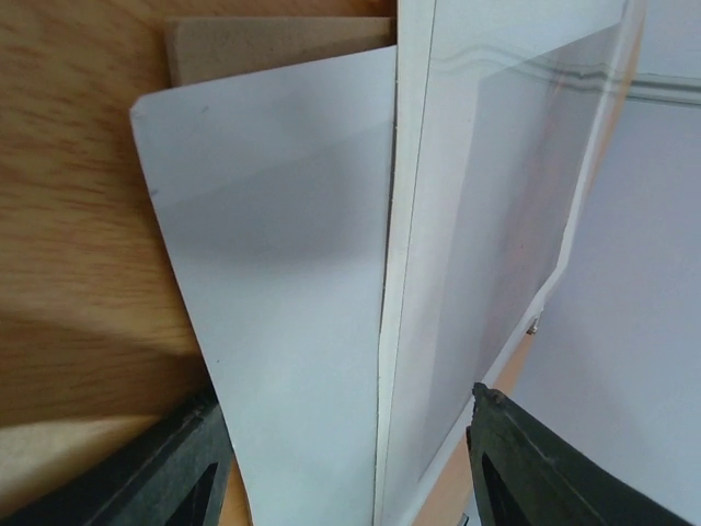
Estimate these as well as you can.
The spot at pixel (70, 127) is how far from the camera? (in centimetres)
5.6
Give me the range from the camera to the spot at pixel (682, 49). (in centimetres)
51.5
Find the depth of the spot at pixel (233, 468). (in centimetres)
11.1
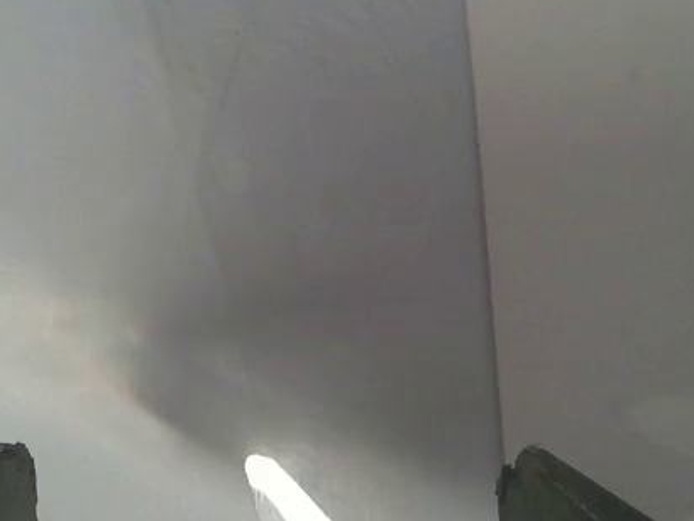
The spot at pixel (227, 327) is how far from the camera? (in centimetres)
11.6
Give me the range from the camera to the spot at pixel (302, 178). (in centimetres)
11.0
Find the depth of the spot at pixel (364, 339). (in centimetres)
11.4
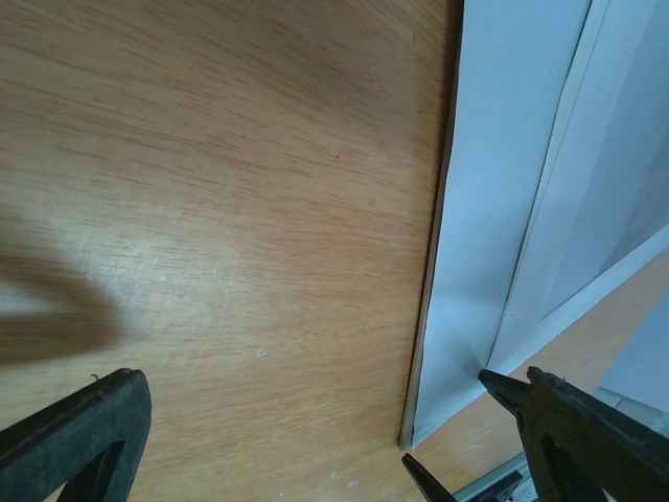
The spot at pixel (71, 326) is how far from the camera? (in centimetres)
9.4
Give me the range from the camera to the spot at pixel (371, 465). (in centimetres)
24.2
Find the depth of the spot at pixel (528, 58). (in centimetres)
14.2
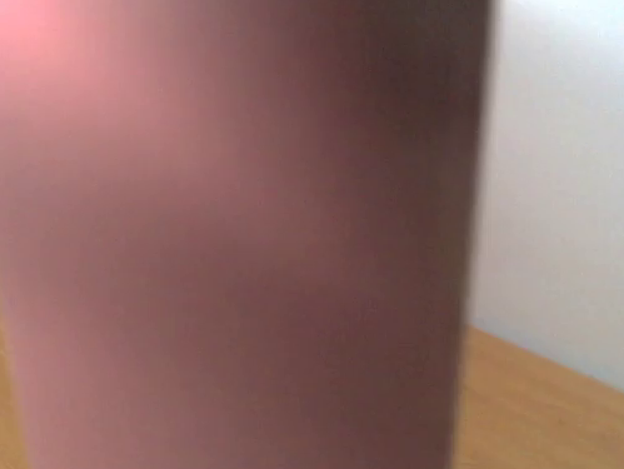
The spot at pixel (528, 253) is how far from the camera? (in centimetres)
50.0
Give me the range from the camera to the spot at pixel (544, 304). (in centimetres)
51.9
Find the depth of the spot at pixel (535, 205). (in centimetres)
47.3
